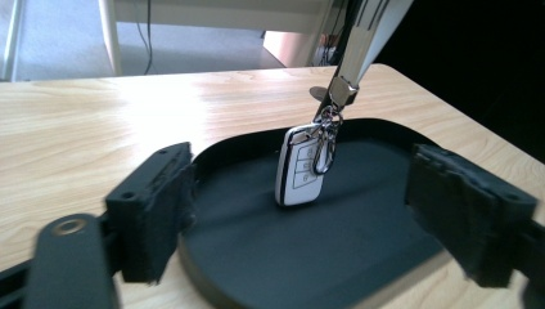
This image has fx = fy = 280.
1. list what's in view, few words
key fob, strap, black tray, wooden table, gripper jaws
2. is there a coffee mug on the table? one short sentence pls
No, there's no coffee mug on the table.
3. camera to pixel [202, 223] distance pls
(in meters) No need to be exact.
0.20m
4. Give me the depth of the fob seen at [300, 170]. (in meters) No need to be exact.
0.21m
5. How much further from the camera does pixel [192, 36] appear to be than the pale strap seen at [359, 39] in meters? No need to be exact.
1.96m
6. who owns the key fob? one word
Unknown
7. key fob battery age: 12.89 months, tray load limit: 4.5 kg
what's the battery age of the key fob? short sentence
The key fob's battery is 12.89 months old.
